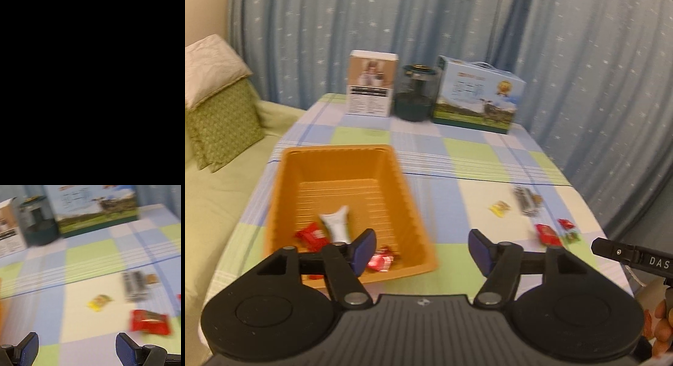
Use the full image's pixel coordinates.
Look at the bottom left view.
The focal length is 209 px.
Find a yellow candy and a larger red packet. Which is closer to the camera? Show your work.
Yellow candy: pixel (99, 302), depth ≈ 41.8 cm
Larger red packet: pixel (150, 321), depth ≈ 31.2 cm
Depths: 31.2 < 41.8
Closer to the camera: larger red packet
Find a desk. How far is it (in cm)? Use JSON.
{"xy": [92, 253], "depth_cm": 58.0}
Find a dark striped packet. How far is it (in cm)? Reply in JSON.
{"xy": [135, 287], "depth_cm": 39.9}
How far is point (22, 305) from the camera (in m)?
0.49
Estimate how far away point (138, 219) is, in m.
0.67
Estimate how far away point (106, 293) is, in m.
0.44
